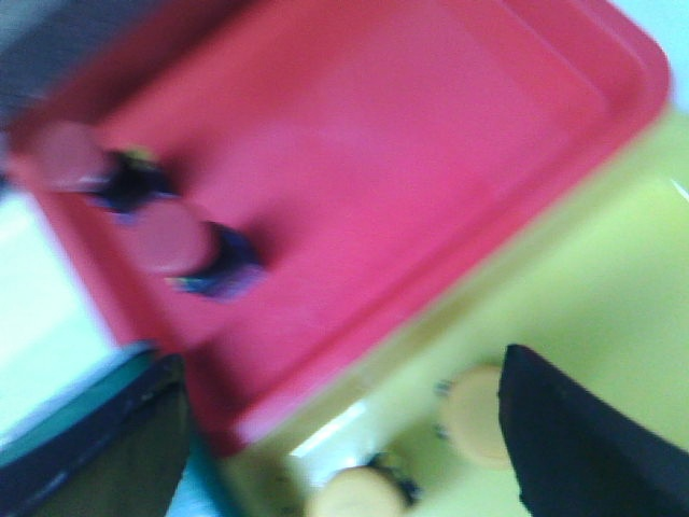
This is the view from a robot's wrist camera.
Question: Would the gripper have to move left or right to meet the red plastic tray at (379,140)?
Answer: right

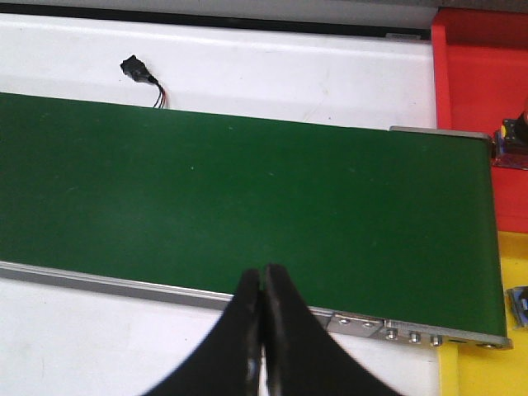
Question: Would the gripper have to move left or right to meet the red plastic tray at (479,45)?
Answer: right

